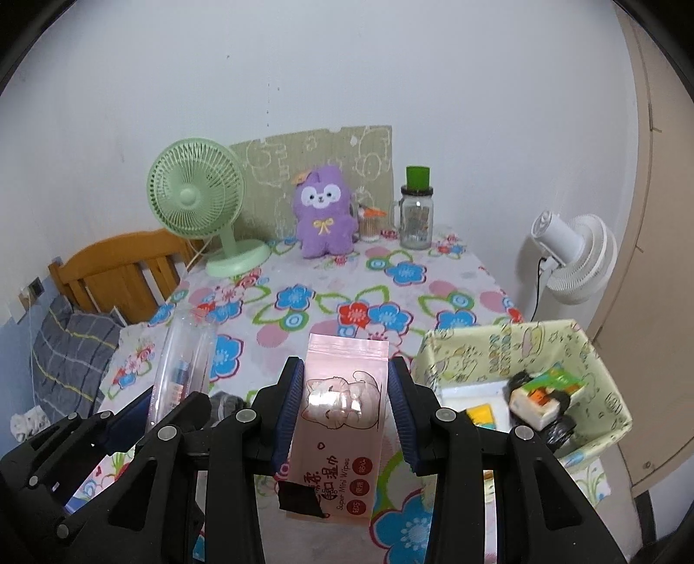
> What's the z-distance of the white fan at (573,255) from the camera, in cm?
53.2 cm.
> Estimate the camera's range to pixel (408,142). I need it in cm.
57.5 cm.
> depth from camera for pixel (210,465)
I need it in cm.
5.4 cm.
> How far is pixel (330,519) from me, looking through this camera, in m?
0.087 m.
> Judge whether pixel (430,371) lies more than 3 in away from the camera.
Yep.
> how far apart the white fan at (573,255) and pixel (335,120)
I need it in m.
0.725 m.
